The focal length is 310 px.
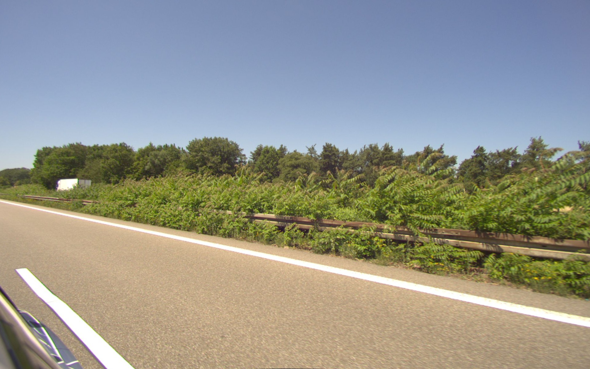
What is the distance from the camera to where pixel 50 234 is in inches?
393

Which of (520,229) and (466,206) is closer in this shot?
(520,229)

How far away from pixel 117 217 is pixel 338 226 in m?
12.1

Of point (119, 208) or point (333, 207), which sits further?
point (119, 208)

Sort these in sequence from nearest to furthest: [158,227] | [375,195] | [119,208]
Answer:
[375,195] → [158,227] → [119,208]

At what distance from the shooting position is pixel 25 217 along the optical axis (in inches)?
644

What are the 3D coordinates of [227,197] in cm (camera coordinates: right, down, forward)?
(-211, 45, 1032)

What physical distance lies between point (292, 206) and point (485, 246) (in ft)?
15.2

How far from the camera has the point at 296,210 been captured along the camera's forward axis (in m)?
8.36

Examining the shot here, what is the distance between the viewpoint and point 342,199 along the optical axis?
8.01m

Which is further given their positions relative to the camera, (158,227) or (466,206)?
(158,227)

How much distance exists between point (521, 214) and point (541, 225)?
1.09ft

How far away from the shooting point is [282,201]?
951 cm

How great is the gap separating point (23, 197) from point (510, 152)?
320 ft

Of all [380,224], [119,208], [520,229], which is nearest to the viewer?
[520,229]

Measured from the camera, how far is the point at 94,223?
43.3 feet

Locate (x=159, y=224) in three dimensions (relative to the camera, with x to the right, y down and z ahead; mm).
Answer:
(-4891, 1469, 11473)

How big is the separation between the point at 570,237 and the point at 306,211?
16.6 ft

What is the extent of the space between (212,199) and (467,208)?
7978mm

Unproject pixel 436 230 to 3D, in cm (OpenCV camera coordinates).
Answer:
(272, 85, 569)

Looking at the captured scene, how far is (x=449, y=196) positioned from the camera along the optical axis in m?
6.32

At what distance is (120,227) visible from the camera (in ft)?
37.3

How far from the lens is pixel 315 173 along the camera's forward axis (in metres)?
8.95
